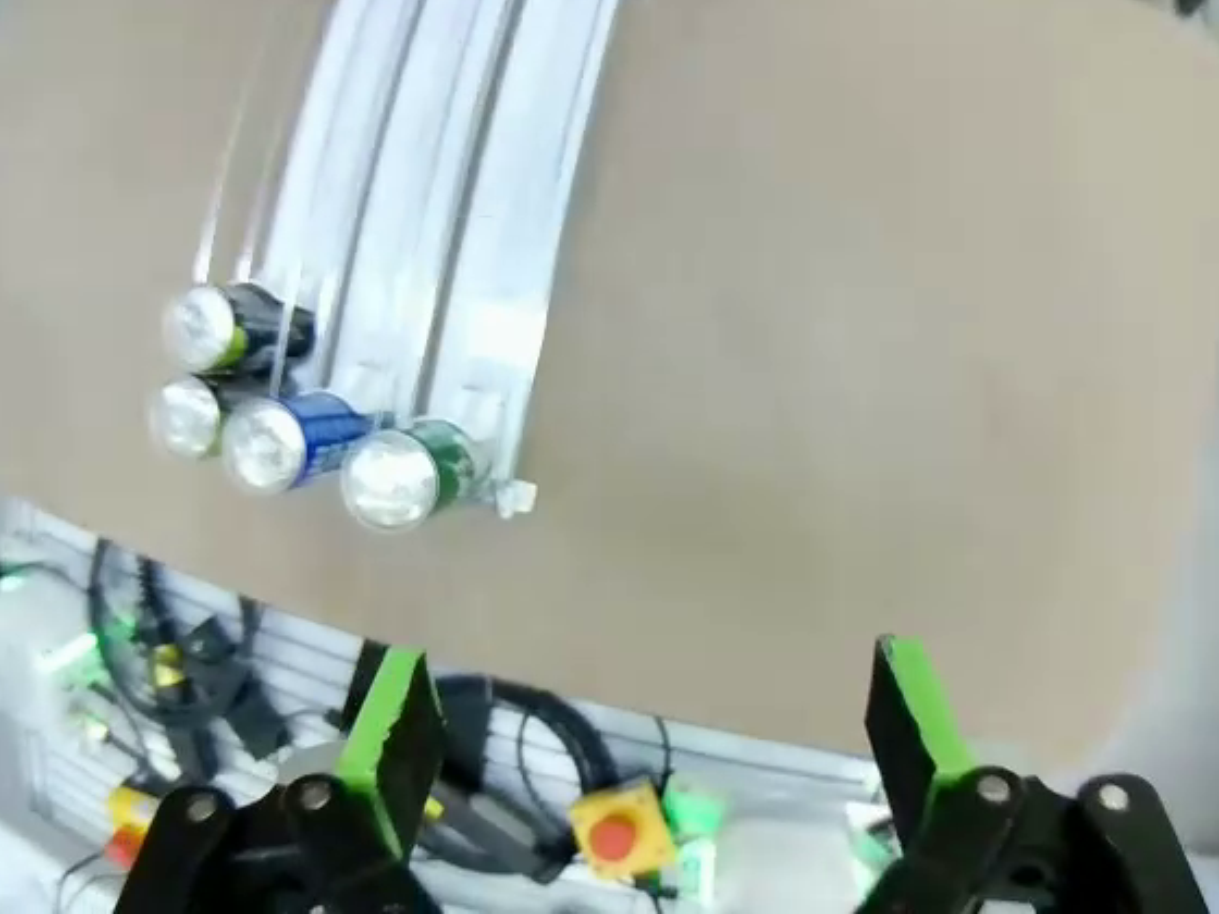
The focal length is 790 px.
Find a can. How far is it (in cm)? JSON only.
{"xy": [401, 477], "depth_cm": 37.8}
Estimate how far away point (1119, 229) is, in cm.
48.9
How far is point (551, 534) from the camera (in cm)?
51.9
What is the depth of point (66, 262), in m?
0.53
